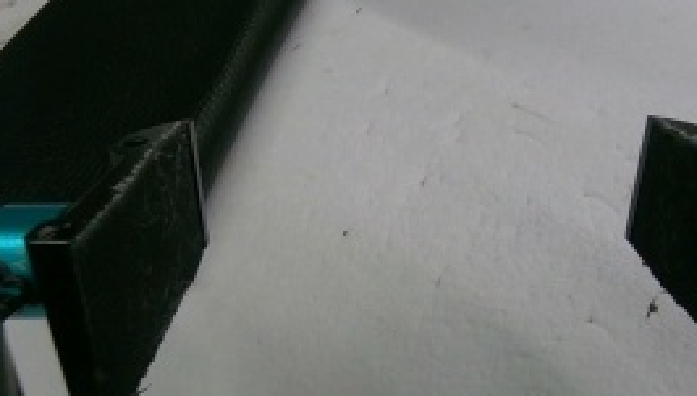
Q: Guess how far the spot at pixel <499, 153> is from the lens. Roughly is fine.
A: The depth is 17cm.
Q: Estimate the real-world distance between the spot at pixel <100, 24> and the spot at pixel <653, 326>. Roughly is fine.
A: About 20cm.
Q: How much distance separates the camera from the spot at pixel <124, 302>? Roughly is fine.
A: Approximately 8cm.
Q: does the spot at pixel <653, 326> exceed 20cm in distance from the camera
(Y/N)
A: N
